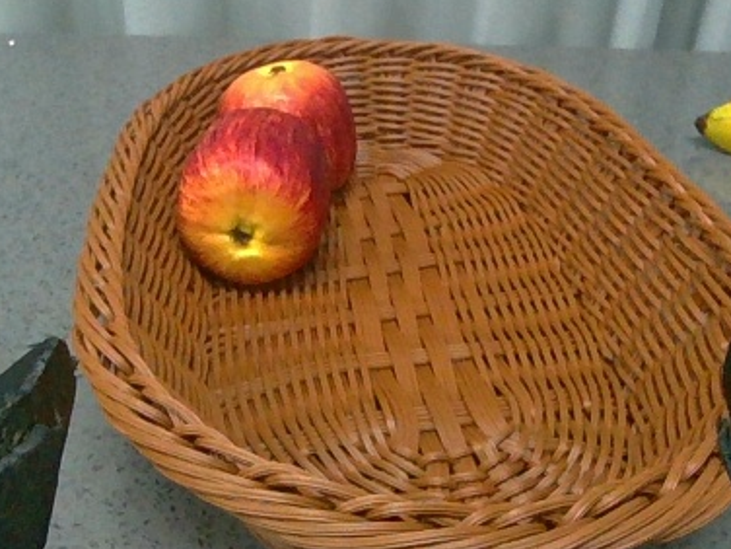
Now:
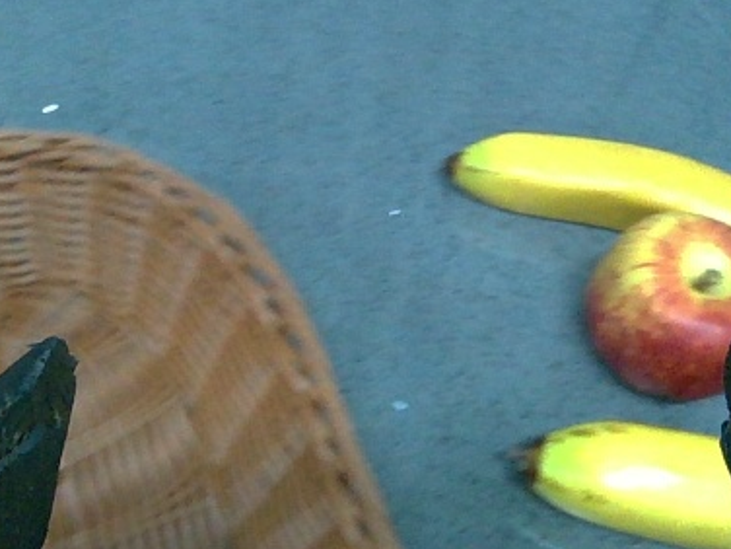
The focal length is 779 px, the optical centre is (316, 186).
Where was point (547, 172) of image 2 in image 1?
out of view
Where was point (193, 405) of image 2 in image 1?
[524, 204]
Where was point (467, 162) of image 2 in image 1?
[715, 115]
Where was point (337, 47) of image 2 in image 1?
[597, 80]
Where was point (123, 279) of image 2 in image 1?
[473, 135]
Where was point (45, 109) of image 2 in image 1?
hidden
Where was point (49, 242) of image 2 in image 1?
[422, 114]
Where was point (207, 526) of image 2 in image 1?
[544, 253]
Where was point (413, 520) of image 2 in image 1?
hidden
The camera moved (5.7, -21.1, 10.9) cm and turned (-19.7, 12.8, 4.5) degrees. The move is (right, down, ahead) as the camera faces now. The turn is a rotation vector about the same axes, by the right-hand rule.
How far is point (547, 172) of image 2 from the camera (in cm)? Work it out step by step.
In image 1: out of view, so can't triangulate
Depth ≈ 35.2 cm
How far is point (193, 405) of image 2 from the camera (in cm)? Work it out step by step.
In image 1: (524, 204)
Lens distortion: small
Without the rotation = (524, 204) rotated by (19.7, -12.8, -4.5) degrees = (340, -80)
Shift in y = -80 - 405 = -485 px
Pixels from centre = -80 - 186 = -266 px
Depth = (focal length · move down - pixels from centre · move ahead) / shift = (779 · (-21.1) - (-266) · 10.9) / (-485) = (-16436.9 - (-2899.4)) / (-485) = -13537.5 / (-485) = 27.9 cm
